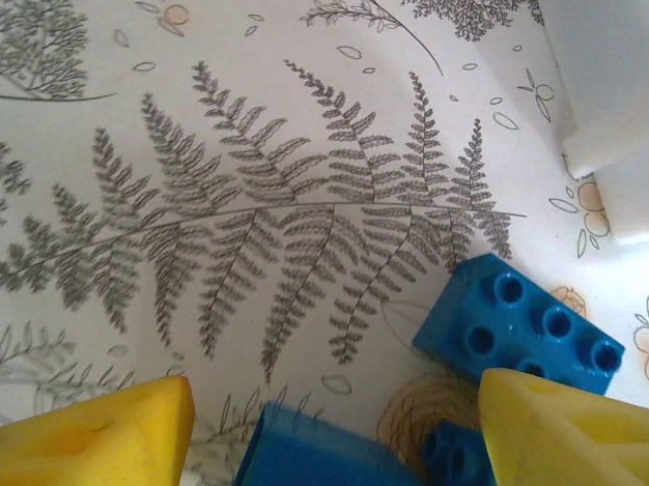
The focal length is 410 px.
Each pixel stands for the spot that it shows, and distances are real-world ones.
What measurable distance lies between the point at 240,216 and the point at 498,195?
0.283 ft

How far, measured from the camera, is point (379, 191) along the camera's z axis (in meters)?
0.132

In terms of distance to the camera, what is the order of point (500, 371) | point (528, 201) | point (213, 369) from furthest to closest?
point (528, 201), point (213, 369), point (500, 371)

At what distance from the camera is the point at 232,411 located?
0.114 m

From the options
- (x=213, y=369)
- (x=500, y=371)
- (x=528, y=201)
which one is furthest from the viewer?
(x=528, y=201)

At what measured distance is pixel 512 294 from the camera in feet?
0.356

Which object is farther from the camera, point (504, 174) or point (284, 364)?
point (504, 174)

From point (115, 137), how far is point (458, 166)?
111mm

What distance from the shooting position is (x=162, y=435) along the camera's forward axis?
0.079m

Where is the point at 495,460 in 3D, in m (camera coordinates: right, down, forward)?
(0.037, 0.047, 0.086)

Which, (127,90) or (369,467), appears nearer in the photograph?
(369,467)

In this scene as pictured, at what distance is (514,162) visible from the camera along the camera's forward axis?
0.458 ft

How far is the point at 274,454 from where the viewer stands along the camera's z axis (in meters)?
0.085

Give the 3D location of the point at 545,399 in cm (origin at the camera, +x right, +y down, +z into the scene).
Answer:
(4.1, 2.9, 7.4)

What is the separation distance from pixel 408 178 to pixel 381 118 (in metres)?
0.023

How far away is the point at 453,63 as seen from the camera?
14.4cm

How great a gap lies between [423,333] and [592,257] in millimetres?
68

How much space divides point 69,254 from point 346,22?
117 millimetres

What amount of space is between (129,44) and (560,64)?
151mm

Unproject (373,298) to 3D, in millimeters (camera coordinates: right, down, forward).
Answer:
(15, 17, 125)

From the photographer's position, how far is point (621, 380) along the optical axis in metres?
0.130

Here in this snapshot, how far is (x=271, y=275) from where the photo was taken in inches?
4.82

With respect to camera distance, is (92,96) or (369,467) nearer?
(369,467)
